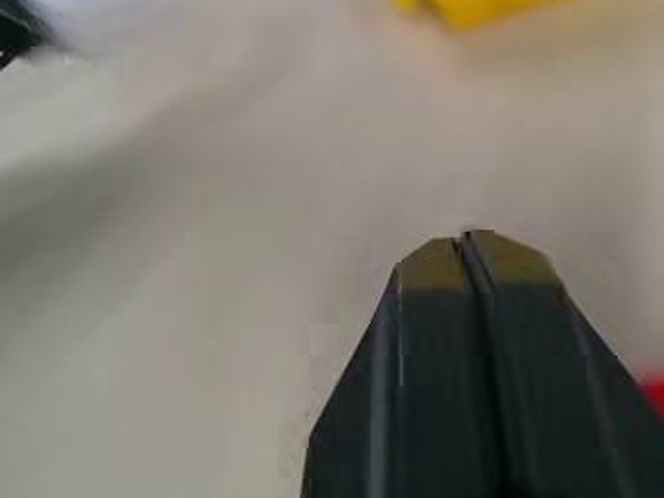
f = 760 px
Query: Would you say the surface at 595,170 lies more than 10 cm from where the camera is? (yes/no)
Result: yes
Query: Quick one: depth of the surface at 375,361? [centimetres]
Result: It's 6.8 cm away.
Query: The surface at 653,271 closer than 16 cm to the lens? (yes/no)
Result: no
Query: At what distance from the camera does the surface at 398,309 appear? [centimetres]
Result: I'd say 7.3 cm.
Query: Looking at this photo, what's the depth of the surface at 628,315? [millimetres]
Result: About 230 mm.
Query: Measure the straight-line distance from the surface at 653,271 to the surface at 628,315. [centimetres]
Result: Around 2.1 cm.
